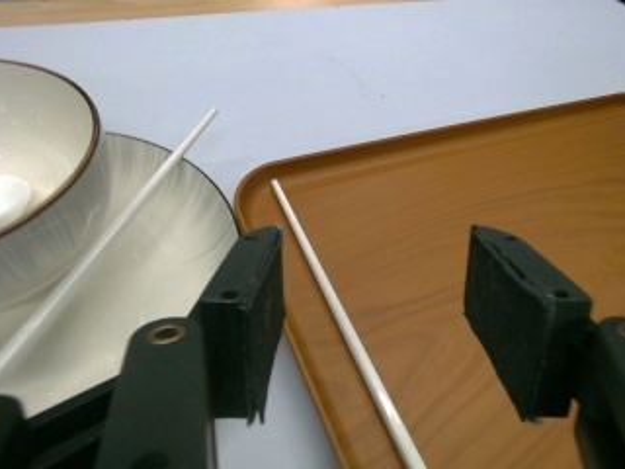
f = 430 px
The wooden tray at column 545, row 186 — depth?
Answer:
Roughly 27.8 centimetres
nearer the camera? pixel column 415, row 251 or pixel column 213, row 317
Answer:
Pixel column 213, row 317
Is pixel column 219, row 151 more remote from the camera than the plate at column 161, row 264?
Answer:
Yes
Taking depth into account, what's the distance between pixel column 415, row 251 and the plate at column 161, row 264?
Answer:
Roughly 13.1 centimetres
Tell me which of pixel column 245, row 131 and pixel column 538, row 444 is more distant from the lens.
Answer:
Pixel column 245, row 131
